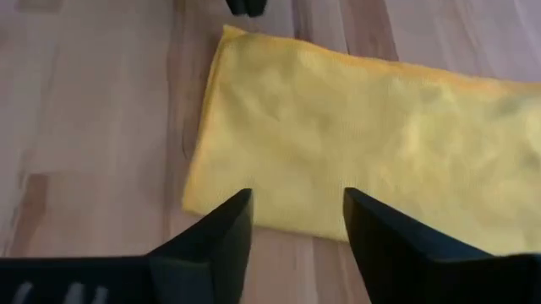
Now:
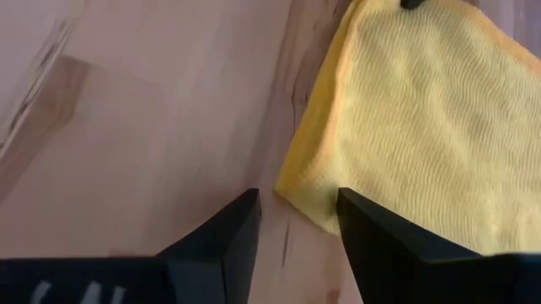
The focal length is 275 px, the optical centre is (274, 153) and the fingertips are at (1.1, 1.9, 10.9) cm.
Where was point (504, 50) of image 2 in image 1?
[335, 60]
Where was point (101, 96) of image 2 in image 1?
[60, 190]
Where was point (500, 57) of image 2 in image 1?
[333, 67]
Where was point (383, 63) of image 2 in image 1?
[240, 106]
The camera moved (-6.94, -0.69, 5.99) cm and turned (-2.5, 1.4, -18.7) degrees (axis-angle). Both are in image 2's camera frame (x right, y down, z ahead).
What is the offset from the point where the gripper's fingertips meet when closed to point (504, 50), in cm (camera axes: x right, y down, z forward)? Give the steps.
Same point in image 1: (335, 60)
Lens distortion: small
Corrected for the turn = (335, 60) rotated by (2.5, -1.4, 18.7) degrees = (358, 71)
Parallax in x = 358 − 504 = -146 px
Pixels from centre = 358 − 274 = 84 px
Depth = (focal length × move right − pixels from centre × move ahead) ÷ parallax = (275 × (-6.94) − 84 × 5.99) ÷ (-146) = (-1908.5 − 503.16) ÷ (-146) = -2411.66 ÷ (-146) = 16.5 cm
Right of the camera ≈ 14.0 cm
Down from the camera ≈ -6.3 cm
Offset = (right, down, depth) − fingertips = (14.0, -6.3, 16.5) − (1.1, 1.9, 10.9) = (12.9, -8.2, 5.6) cm
Between the fingers? no
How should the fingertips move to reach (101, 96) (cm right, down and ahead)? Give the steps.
Same point in image 1: (60, 190)
Lens distortion: too large to triangulate
Depth by eye ≈ 10.3 cm
Right of the camera = (x − centre x) × depth ÷ focal length = (101 − 274) × 10.3 ÷ 275 = -6.5 cm
Down from the camera = (y − centre y) × depth ÷ focal length = (96 − 153) × 10.3 ÷ 275 = -2.1 cm
Offset = (right, down, depth) − fingertips = (-6.5, -2.1, 10.3) − (1.1, 1.9, 10.9) = (-7.6, -4.0, -0.6) cm
Between the fingers? no
